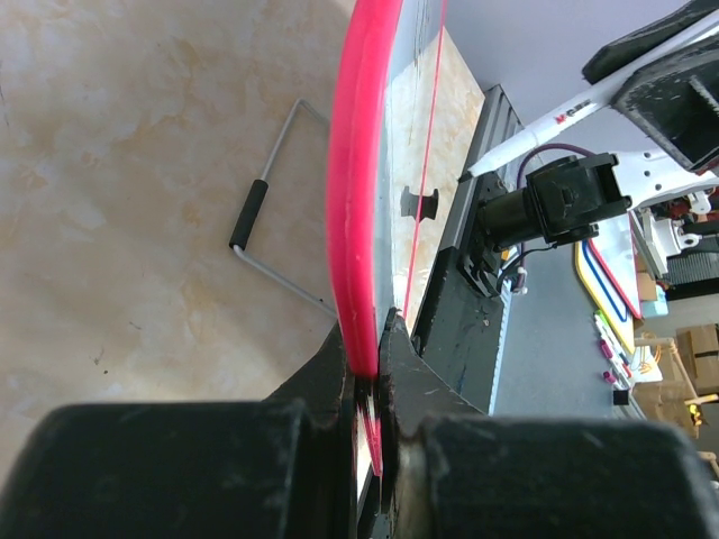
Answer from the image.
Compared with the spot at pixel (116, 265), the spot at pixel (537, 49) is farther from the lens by 453 millimetres.
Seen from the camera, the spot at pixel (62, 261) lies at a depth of 204 millimetres.
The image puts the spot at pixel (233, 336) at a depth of 262 millimetres.
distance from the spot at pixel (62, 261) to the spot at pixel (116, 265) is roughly 24 millimetres
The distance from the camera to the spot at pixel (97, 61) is 237 millimetres.
